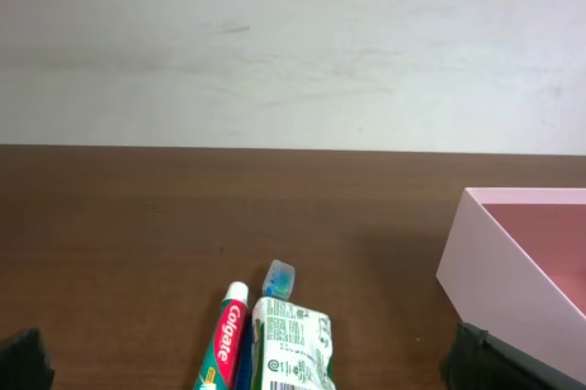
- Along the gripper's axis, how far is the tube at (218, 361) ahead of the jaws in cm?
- 12.5 cm
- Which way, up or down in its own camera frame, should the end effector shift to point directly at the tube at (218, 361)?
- Down
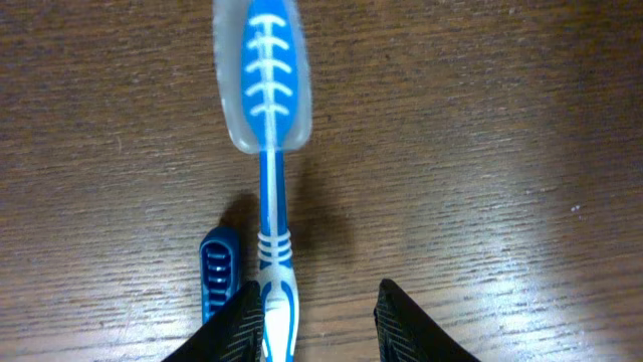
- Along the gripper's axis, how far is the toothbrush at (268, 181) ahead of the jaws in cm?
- 1.0 cm
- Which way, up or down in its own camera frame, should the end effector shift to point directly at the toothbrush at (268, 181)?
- Up
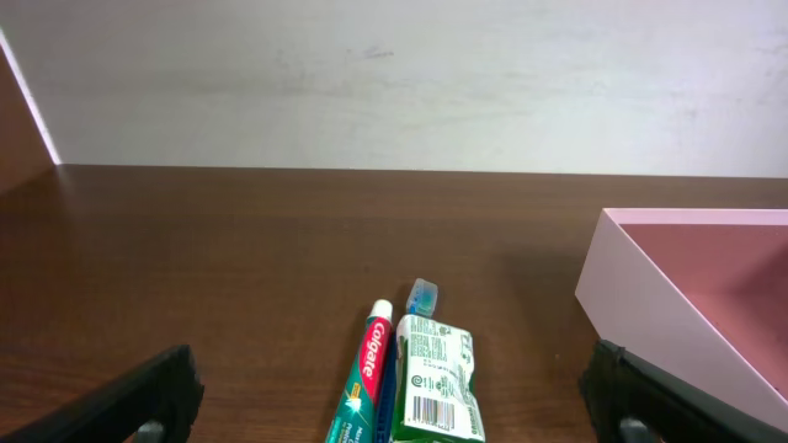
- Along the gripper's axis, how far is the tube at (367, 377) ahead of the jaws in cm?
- 12.5 cm
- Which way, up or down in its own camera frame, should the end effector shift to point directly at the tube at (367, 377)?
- Down
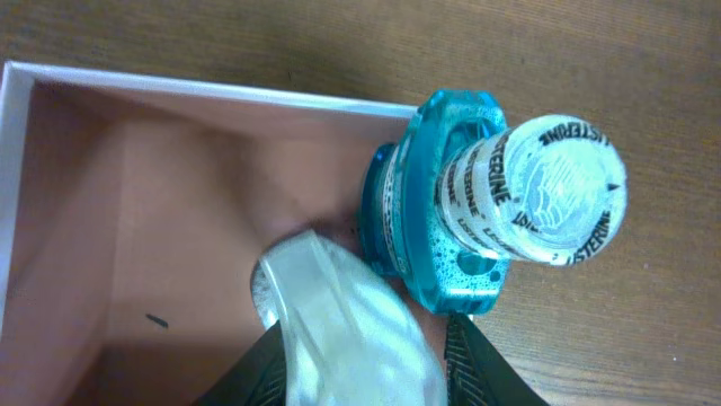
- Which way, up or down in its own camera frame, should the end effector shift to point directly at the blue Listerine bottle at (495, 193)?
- Up
